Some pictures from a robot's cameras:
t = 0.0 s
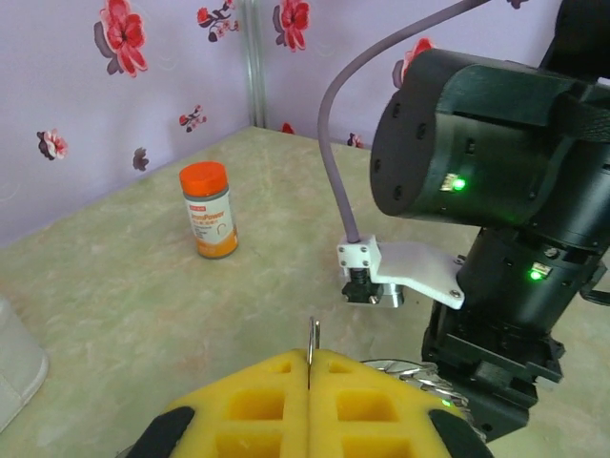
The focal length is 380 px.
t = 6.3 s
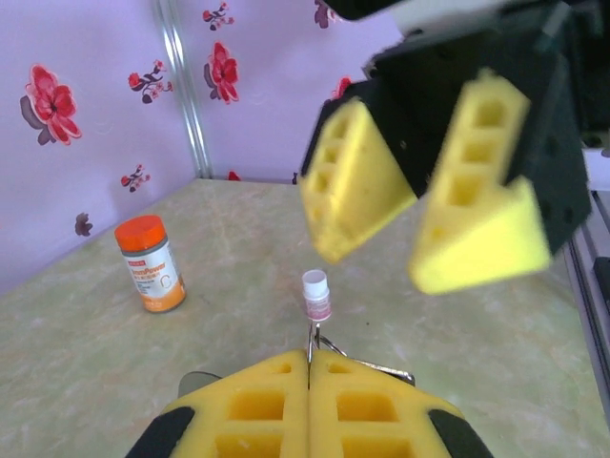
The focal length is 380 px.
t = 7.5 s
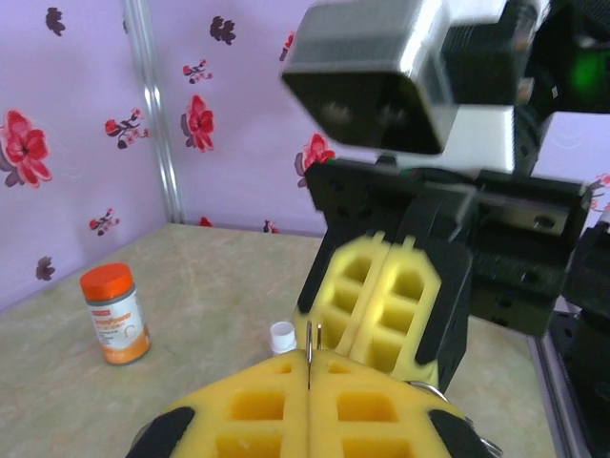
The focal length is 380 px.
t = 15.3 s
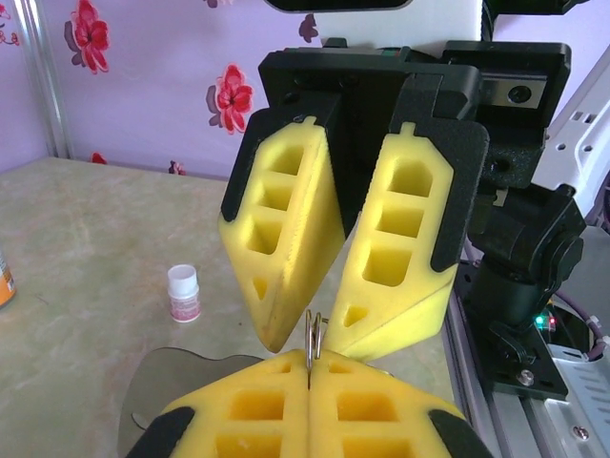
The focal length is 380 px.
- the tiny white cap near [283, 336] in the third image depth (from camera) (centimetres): 39.0
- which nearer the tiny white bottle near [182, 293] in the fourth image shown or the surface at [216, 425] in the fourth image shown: surface at [216, 425] in the fourth image shown
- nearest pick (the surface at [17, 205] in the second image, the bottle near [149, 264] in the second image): bottle near [149, 264] in the second image
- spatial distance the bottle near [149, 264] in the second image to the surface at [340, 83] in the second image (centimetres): 47.7
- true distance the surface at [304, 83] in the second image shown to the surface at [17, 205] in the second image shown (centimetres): 52.1
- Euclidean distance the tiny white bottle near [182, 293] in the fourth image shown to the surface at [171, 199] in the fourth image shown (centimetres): 29.4
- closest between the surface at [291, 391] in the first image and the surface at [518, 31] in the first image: surface at [291, 391] in the first image
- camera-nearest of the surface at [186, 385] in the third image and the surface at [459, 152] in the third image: surface at [459, 152] in the third image
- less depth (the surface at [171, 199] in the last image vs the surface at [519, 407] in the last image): surface at [519, 407] in the last image
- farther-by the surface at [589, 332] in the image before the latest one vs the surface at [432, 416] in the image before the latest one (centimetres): 28.8
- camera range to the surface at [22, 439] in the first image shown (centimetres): 28.8
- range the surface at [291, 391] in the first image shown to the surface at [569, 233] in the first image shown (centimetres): 14.7
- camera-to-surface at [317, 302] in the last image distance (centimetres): 40.3
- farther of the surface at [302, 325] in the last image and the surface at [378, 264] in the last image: surface at [302, 325] in the last image
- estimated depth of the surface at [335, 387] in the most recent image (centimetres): 7.1
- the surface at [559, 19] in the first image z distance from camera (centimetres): 17.5
